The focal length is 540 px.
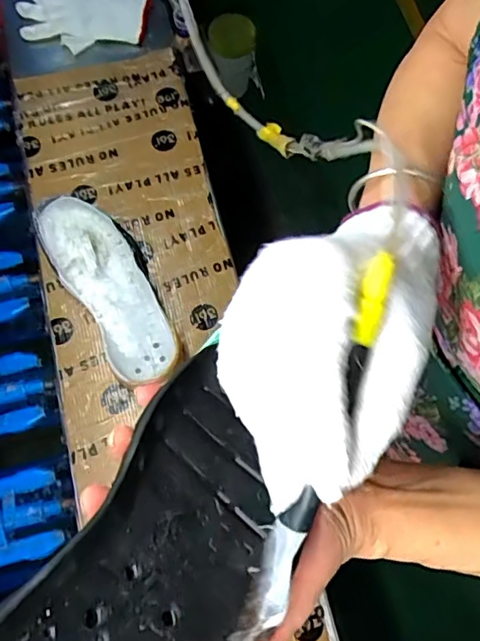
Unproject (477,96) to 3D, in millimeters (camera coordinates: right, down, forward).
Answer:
(103, -98, 230)

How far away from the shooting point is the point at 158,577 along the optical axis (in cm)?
24.0

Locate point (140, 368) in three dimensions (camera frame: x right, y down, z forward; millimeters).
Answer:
(-112, 54, 614)

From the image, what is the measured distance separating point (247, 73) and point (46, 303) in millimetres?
528

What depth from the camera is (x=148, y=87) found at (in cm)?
76.1

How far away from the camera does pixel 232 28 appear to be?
0.83 meters

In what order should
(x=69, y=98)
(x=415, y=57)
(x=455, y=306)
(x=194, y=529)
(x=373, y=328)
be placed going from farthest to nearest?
1. (x=69, y=98)
2. (x=415, y=57)
3. (x=455, y=306)
4. (x=194, y=529)
5. (x=373, y=328)

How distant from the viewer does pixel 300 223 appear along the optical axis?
4.274ft

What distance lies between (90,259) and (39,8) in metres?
0.46

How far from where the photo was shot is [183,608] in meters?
0.24

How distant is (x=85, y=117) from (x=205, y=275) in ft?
1.00

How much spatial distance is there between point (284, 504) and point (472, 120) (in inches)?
7.24

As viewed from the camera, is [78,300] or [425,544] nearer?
[425,544]

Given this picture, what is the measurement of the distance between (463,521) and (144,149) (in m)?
0.61

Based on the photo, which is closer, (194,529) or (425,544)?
(194,529)

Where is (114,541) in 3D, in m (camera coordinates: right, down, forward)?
(-0.053, 0.093, 0.235)

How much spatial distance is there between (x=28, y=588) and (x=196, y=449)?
0.332 ft

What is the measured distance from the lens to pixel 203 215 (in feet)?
2.30

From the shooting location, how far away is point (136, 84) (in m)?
0.76

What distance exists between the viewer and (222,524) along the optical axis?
10.53 inches

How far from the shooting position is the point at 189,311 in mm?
666

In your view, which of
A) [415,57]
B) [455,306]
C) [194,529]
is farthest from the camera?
[415,57]

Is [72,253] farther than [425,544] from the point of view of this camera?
Yes
